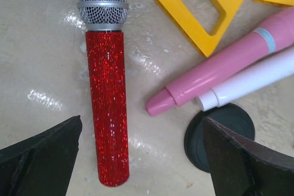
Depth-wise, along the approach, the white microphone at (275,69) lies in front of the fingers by 0.113 meters.
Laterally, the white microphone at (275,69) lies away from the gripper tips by 0.169 meters right.
